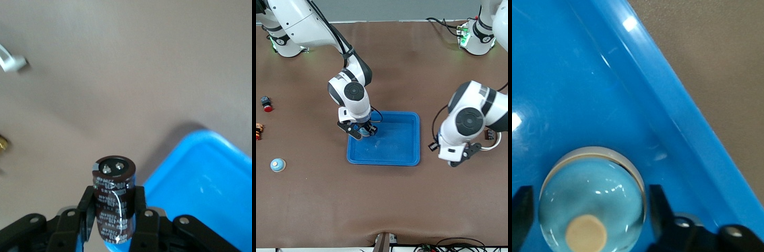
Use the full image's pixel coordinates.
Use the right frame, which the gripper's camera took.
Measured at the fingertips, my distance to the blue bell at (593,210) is 38 mm.
